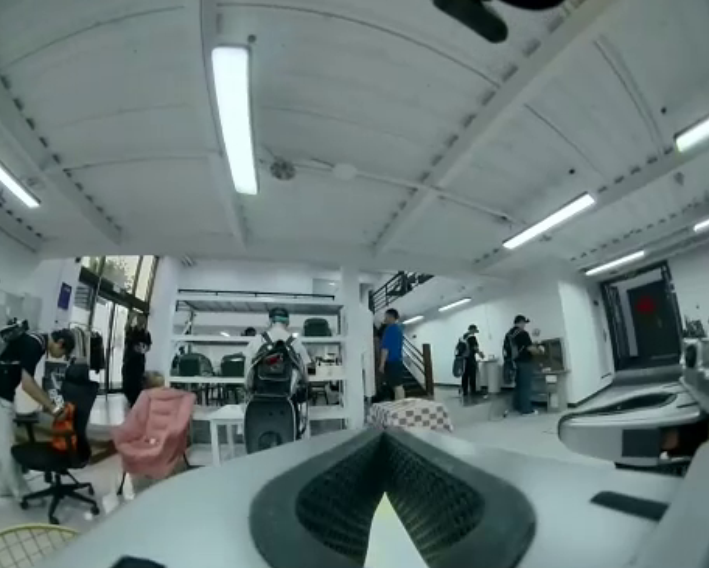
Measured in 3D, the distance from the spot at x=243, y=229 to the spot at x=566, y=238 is 189.9 inches.
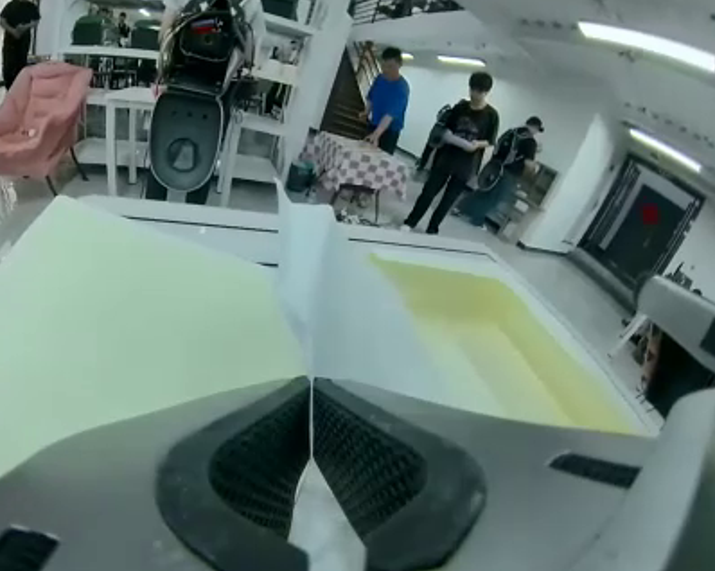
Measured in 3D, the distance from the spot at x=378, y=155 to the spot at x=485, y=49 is 160.5 inches.
